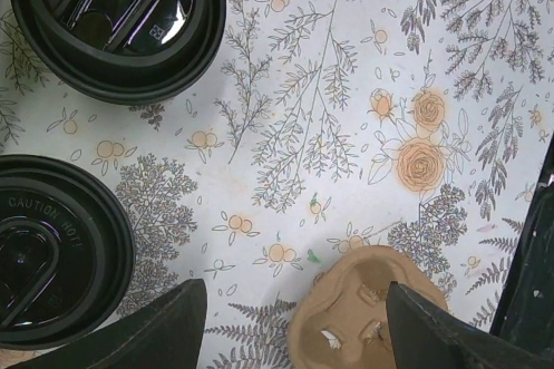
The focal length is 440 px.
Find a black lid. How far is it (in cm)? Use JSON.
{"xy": [42, 240], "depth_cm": 18.4}
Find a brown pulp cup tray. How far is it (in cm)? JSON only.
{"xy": [337, 334], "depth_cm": 33.3}
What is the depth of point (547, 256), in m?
0.376
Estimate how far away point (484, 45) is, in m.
0.334
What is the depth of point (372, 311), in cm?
33.8
